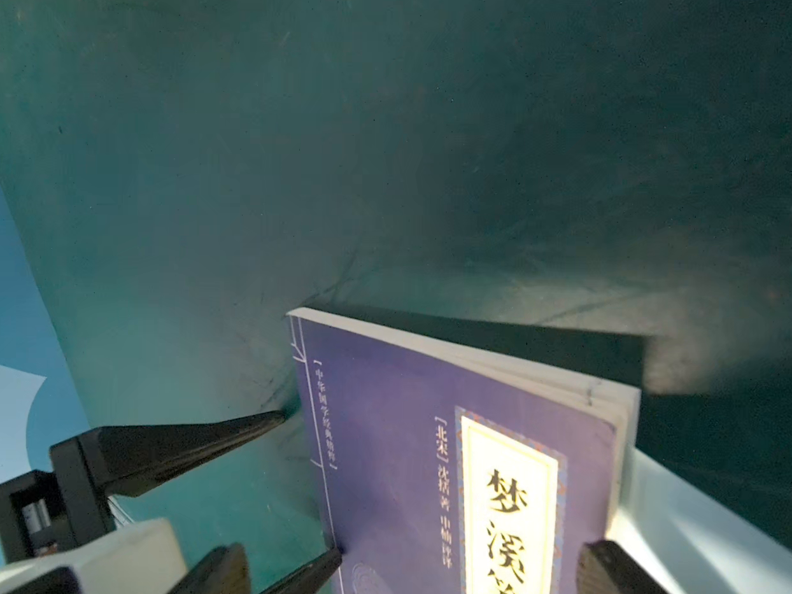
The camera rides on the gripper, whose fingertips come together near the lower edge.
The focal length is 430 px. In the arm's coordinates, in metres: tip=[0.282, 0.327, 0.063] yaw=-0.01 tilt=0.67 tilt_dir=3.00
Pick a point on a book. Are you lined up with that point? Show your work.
Book: pixel (468, 449)
Where the gripper would land if it went straight down: (492, 480)
Error right in the image ≈ -0.009 m
Error up in the image ≈ 0.006 m
Image right, in the arm's axes = (cos(yaw), sin(yaw)) = (cos(-0.01), sin(-0.01)) = (1.000, -0.010)
Image up, in the arm's axes = (-sin(yaw), cos(yaw)) = (0.010, 1.000)
Move = error right × image right + error up × image up = -0.009 × (1.000, -0.010) + 0.006 × (0.010, 1.000) = (-0.009, 0.006) m
Target = tip + move = (0.282, 0.327) + (-0.009, 0.006) = (0.273, 0.333) m
Length of the move = √((-0.009)² + 0.006²) = 0.011 m
Lined up (within 0.02 m)? 0.011 < 0.02, so yes
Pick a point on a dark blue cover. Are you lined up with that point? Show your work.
Dark blue cover: pixel (388, 391)
Where the gripper would land if it went straight down: (492, 480)
Error right in the image ≈ -0.042 m
Error up in the image ≈ 0.013 m
Image right, in the arm's axes = (cos(yaw), sin(yaw)) = (cos(-0.01), sin(-0.01)) = (1.000, -0.010)
Image up, in the arm's axes = (-sin(yaw), cos(yaw)) = (0.010, 1.000)
Move = error right × image right + error up × image up = -0.042 × (1.000, -0.010) + 0.013 × (0.010, 1.000) = (-0.042, 0.013) m
Target = tip + move = (0.282, 0.327) + (-0.042, 0.013) = (0.240, 0.340) m
Length of the move = √((-0.042)² + 0.013²) = 0.044 m
Lined up (within 0.02 m)? 0.044 ≥ 0.02, so no
